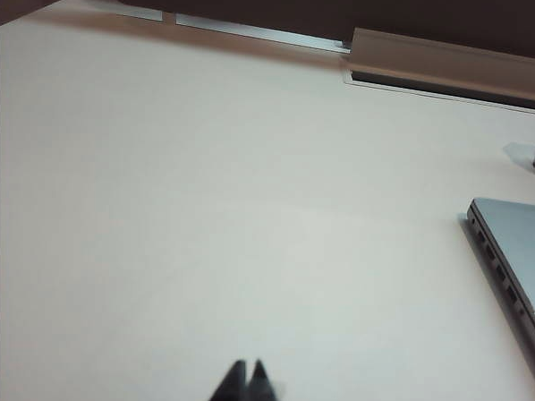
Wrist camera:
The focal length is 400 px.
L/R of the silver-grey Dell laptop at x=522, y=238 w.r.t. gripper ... right
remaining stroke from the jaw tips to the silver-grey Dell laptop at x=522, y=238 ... 8.3 inches
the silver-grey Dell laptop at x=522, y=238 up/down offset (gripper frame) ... down: 3.7 inches
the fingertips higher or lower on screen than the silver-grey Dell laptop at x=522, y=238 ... lower
